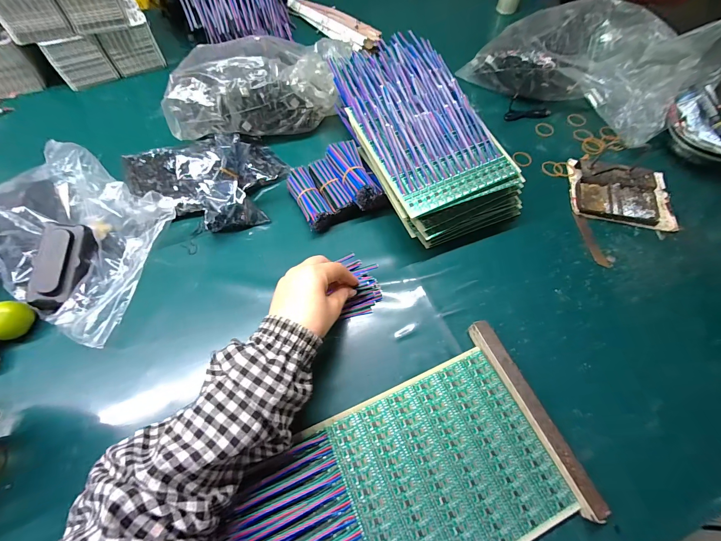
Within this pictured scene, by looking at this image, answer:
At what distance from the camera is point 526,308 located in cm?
40.3

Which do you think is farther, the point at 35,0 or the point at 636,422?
the point at 35,0

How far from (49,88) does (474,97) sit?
0.869m

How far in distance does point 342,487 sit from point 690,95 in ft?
2.603

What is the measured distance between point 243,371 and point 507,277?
362mm

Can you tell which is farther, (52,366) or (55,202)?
(55,202)

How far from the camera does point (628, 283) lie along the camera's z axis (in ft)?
1.401

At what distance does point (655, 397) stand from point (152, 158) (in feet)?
2.563

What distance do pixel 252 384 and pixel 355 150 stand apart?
13.99 inches

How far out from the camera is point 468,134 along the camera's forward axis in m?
0.421

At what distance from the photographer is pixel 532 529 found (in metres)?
0.279

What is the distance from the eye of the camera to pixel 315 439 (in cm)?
31.5

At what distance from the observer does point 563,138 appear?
668 millimetres

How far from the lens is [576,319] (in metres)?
0.399

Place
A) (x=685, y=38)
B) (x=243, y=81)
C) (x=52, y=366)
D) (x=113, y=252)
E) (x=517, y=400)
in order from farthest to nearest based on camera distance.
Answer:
(x=685, y=38), (x=243, y=81), (x=113, y=252), (x=52, y=366), (x=517, y=400)

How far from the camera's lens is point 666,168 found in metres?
0.544

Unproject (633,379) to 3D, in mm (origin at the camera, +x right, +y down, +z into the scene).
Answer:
(328, 131, 367)

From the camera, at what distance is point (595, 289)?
1.368 feet

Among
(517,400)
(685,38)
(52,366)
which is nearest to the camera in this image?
(517,400)

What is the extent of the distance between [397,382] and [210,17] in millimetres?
782

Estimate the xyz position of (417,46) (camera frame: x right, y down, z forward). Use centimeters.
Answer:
(8.7, -34.4, 47.0)

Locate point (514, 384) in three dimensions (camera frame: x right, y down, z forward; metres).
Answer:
(0.166, 0.122, 0.330)

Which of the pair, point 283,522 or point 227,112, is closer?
point 283,522
